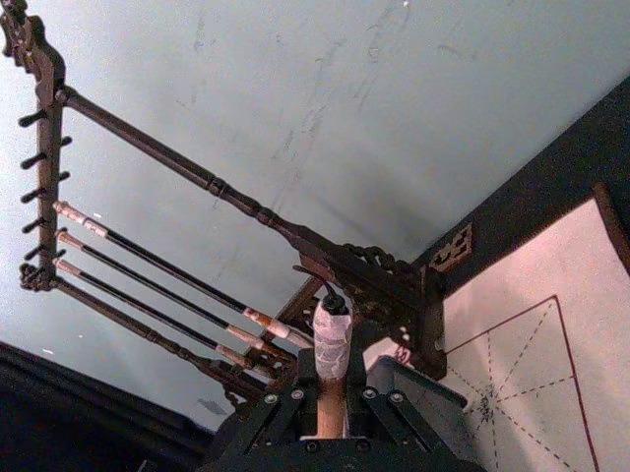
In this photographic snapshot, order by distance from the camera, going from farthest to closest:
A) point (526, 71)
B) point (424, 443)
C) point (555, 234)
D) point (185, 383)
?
point (185, 383)
point (526, 71)
point (555, 234)
point (424, 443)

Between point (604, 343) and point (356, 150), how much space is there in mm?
241

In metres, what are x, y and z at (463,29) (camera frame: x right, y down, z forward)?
(0.106, -0.146, 0.271)

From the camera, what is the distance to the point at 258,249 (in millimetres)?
484

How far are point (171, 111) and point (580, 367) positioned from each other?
14.98 inches

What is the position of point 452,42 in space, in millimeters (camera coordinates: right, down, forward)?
(101, -140, 278)

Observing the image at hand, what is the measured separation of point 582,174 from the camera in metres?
0.248

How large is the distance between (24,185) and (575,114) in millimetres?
640

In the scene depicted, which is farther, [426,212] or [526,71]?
[426,212]

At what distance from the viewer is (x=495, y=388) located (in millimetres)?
220

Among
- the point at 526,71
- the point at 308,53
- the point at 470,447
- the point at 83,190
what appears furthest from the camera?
the point at 83,190

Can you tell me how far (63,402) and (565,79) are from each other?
3.673ft

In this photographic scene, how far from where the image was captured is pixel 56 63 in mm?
254

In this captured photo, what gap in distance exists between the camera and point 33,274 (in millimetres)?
412

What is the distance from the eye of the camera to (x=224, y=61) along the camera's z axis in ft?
1.091

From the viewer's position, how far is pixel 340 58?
0.307 metres

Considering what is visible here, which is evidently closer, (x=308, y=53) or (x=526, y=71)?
(x=526, y=71)

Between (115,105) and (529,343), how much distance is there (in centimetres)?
41.5

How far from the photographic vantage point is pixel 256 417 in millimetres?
137

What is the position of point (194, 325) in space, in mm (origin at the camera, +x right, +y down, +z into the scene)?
(-199, 151, 650)

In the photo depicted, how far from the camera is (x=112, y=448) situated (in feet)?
2.956

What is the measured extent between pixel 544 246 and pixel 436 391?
11.4 cm
